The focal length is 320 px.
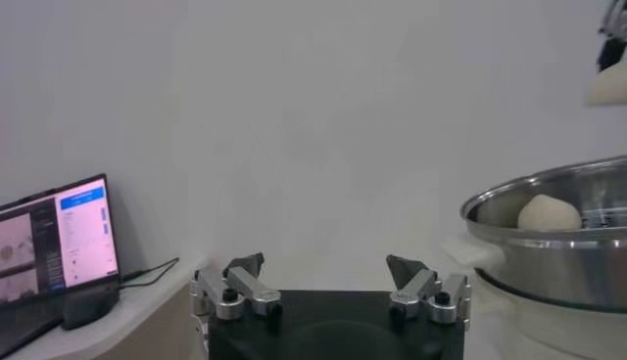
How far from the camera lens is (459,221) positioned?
0.691m

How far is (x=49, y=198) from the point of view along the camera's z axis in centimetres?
75.8

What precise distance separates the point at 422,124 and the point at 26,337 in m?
0.792

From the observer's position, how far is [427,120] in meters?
0.682

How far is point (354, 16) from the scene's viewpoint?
680 millimetres

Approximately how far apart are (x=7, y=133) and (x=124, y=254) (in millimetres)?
420

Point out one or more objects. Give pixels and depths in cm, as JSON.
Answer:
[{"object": "laptop", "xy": [58, 245], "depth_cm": 74.3}]

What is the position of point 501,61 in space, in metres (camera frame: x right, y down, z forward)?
(0.383, -0.247, 0.657)

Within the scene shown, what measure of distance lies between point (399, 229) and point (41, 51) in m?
0.937

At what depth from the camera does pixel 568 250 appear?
279 millimetres

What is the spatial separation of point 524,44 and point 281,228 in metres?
0.639

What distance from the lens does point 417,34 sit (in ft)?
2.197

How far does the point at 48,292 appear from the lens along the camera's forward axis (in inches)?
29.06

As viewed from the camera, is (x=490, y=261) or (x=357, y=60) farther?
(x=357, y=60)

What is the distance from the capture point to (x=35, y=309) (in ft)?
2.173

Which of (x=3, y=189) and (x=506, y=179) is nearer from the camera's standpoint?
(x=506, y=179)

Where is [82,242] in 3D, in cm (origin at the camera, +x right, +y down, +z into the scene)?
(-53.5, 14.0, 73.5)

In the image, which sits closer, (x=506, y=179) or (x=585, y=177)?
(x=585, y=177)
